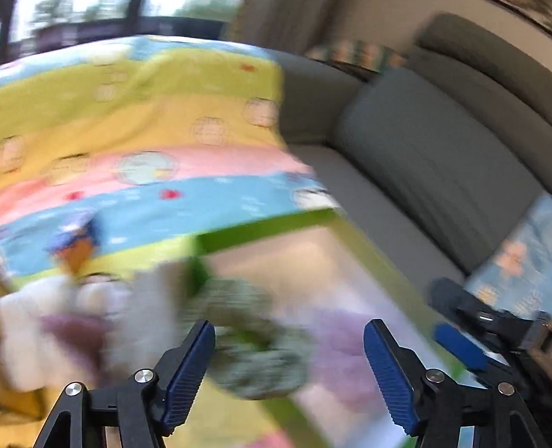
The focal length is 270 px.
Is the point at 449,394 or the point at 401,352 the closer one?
the point at 449,394

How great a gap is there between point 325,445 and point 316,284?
0.21 metres

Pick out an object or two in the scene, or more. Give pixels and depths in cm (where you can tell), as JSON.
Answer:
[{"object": "green-rimmed box", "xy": [263, 230], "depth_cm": 29.4}, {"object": "light blue flowered cloth", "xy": [541, 261]}, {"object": "colourful cartoon blanket", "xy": [120, 110], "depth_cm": 40.3}, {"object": "grey sofa", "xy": [444, 165], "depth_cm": 53.3}, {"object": "grey-green knitted cloth", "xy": [257, 346], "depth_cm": 16.5}]

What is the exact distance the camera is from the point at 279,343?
0.17 metres

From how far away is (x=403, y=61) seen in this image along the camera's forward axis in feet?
2.42

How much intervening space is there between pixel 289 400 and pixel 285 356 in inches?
1.34

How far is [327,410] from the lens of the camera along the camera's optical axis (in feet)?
0.68

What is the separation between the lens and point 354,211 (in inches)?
20.40

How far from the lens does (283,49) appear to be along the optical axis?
0.93m

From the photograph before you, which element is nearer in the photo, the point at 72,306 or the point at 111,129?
the point at 72,306

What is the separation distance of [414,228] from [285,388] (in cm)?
53.9

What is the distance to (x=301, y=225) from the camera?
1.100 feet

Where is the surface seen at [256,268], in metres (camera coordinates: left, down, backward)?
(0.024, 0.054, -0.316)

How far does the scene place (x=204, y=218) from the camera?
354 millimetres

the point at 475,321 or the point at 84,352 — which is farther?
the point at 84,352

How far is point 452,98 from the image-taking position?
0.58 meters

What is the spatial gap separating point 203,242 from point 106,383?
0.519 feet

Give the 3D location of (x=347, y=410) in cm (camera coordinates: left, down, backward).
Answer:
(-7.1, 18.5, -21.0)
